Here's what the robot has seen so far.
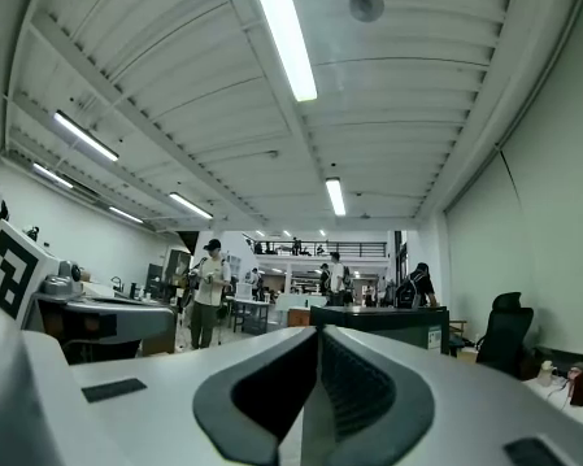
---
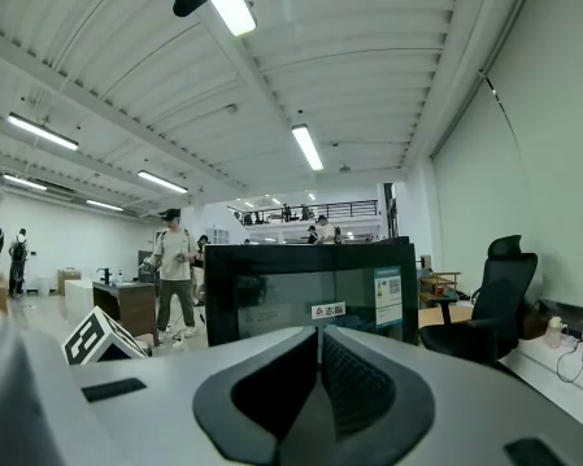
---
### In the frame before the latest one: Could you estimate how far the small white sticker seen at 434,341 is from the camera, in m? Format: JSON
{"result_m": 0.47}

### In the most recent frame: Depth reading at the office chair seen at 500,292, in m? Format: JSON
{"result_m": 0.84}

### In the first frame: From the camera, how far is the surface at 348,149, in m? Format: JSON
{"result_m": 2.32}

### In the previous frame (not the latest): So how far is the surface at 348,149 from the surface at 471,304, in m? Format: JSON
{"result_m": 2.64}

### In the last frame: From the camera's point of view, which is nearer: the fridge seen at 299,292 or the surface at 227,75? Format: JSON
{"result": "fridge seen at 299,292"}

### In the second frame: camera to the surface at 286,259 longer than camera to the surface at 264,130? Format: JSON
{"result": false}

